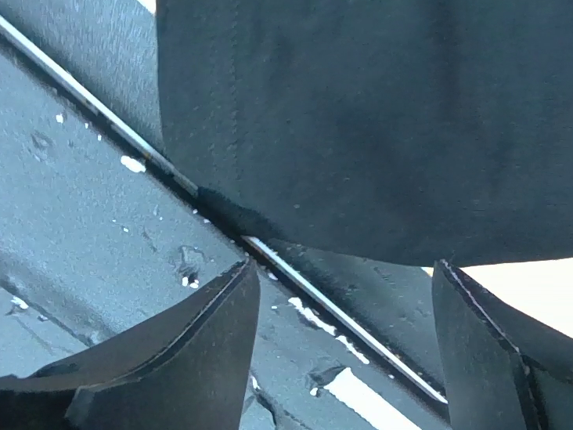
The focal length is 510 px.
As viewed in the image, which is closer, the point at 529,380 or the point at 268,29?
the point at 529,380

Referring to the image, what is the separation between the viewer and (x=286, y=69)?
0.161 m

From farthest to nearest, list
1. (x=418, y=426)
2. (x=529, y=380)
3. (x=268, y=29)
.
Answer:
1. (x=418, y=426)
2. (x=268, y=29)
3. (x=529, y=380)

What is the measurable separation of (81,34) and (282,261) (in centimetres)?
9.7

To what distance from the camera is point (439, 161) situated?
0.167 m

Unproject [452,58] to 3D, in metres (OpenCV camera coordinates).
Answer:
(0.054, -0.051, 0.158)

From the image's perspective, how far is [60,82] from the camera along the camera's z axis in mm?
165

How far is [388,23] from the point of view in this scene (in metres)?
0.154

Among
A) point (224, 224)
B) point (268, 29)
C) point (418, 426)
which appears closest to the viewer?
point (268, 29)

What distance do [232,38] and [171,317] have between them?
9.2 centimetres

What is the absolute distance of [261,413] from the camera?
0.195 meters

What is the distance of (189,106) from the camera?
6.58 inches

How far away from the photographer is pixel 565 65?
155mm

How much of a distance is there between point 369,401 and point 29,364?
123 mm

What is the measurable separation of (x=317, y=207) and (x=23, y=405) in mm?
134

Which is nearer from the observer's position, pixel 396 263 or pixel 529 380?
pixel 529 380

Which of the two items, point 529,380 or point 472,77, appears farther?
point 472,77

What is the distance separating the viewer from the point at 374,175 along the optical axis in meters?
0.169

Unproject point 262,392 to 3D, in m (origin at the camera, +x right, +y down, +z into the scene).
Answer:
(-0.008, 0.067, 0.192)

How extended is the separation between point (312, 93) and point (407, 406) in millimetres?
125

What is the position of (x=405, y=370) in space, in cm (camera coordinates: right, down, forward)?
(4.8, 6.2, 19.7)

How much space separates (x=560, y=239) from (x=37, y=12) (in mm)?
190

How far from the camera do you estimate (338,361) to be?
189mm
